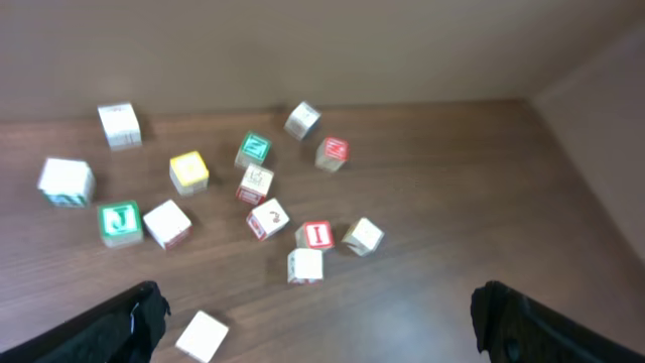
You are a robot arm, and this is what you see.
Suppose the yellow cube at column 188, row 171 is moved to where the red-framed cube at column 314, row 237 now sits. Which way does it go in the image, left or right? Answer in JSON. Answer: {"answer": "right"}
If the robot grabbed the yellow cube at column 188, row 171 when it meant to grab the red-framed cube at column 314, row 237, did it err to the right or left? Answer in JSON. Answer: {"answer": "left"}
A caption banner slides in from one edge of the photo. From which edge, bottom or top, must it come to cover the yellow cube at column 188, row 171 before the red-framed cube at column 314, row 237? Answer in JSON. Answer: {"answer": "top"}
